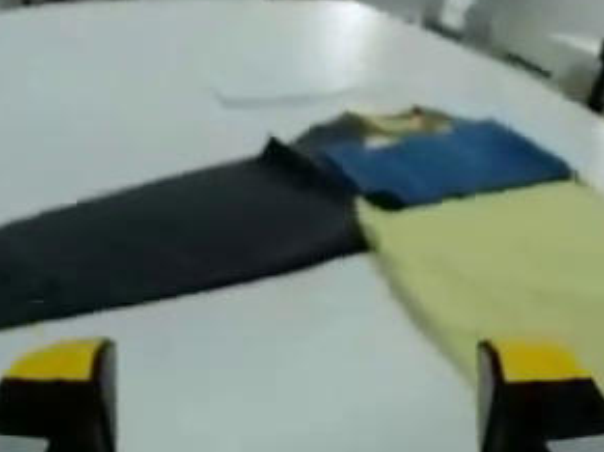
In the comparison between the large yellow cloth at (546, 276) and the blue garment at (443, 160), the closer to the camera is the large yellow cloth.
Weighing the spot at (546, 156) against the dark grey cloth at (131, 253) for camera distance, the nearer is the dark grey cloth at (131, 253).
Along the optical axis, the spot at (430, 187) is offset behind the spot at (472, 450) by 19.3 cm.
